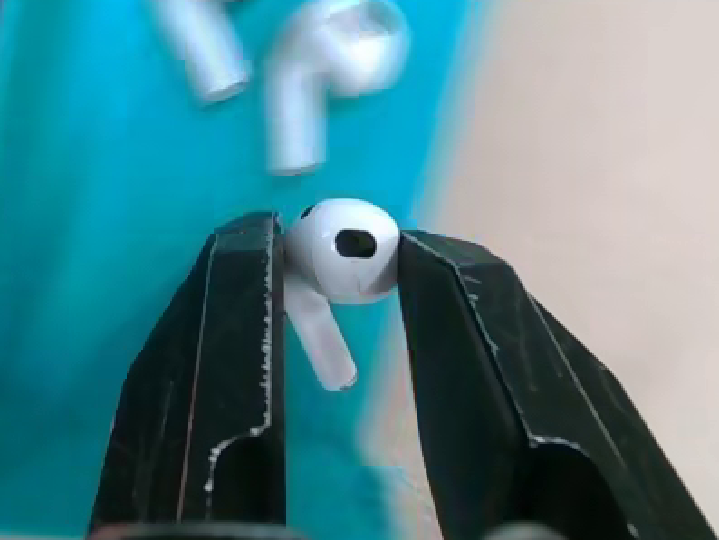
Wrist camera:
Query: Estimate the distance from the camera to the spot at 575,432.
Result: Roughly 2.6 inches
Query: From the camera, how far is the spot at 305,279?
Result: Roughly 4.1 inches
Query: how far away is the spot at 221,106 from the camera in this shot
Result: Roughly 4.4 inches
Query: What depth would a depth sensor at the camera report for the spot at 71,8?
Result: Roughly 3.9 inches
Query: I'd like the distance from the camera to the spot at 379,78.
Result: Roughly 4.5 inches
Query: Check: the spot at 421,80 nearer than 3 inches to camera? Write 1 for yes and 0 for no.
Result: 0
